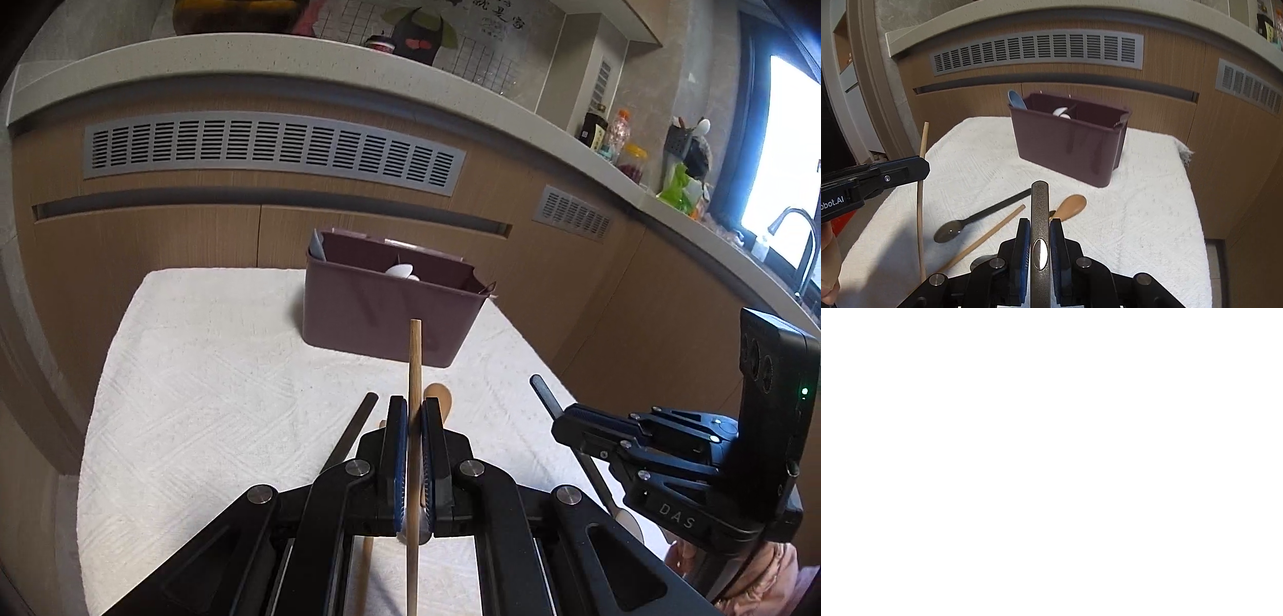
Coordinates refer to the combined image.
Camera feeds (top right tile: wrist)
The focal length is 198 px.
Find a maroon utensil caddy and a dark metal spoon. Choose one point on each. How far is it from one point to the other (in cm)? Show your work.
Maroon utensil caddy: at (1072, 141), depth ≈ 27.3 cm
Dark metal spoon: at (1039, 212), depth ≈ 12.0 cm
Gap in the image plane ≈ 8.3 cm
Depth gap = 27.3 - 12.0 = 15.3 cm
Straight-line distance = √(gap in the image plane² + depth gap²) = √(8.3² + 15.3²) = 17.4 cm
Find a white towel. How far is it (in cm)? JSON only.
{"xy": [1153, 212], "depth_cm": 24.6}
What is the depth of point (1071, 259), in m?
0.083
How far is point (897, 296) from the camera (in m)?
0.167
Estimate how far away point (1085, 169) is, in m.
0.289
